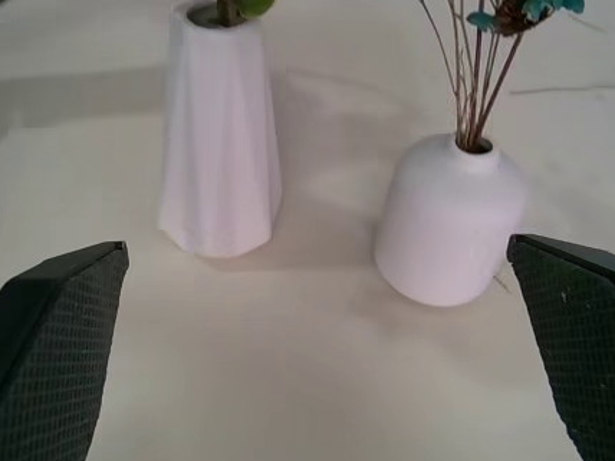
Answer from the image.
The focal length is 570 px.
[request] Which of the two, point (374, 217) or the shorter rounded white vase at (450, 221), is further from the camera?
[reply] Farther: point (374, 217)
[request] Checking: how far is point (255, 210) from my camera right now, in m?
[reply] It's about 0.336 m away.
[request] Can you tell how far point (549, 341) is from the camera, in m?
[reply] That's 0.093 m.
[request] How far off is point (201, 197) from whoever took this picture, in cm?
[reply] Around 32.2 cm.
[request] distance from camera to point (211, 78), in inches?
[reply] Point (211, 78) sits about 10.9 in away.
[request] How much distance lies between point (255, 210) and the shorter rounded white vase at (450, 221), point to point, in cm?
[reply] roughly 11.3 cm
